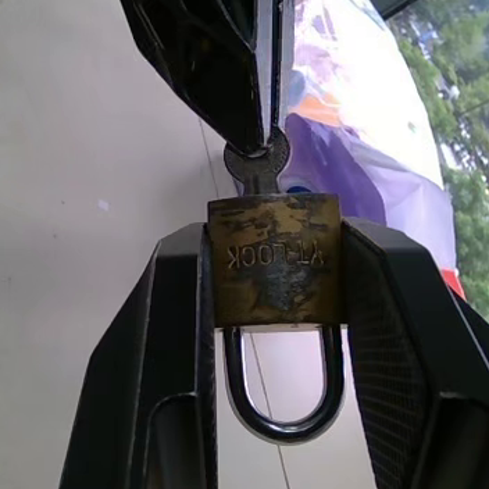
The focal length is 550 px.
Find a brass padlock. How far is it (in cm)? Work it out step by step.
Location: (275, 243)
Edge pixels: (273, 196), (278, 322)
Size in the image = √((278 − 273)² + (322 − 196)²) = 126 px
True size ≈ 2.2 cm
Depth = focal length × true size / size in the image = 550 × 2.2 / 126 = 9.6 cm
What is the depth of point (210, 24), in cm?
9.6
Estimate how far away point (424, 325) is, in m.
0.065
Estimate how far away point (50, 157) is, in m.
0.279
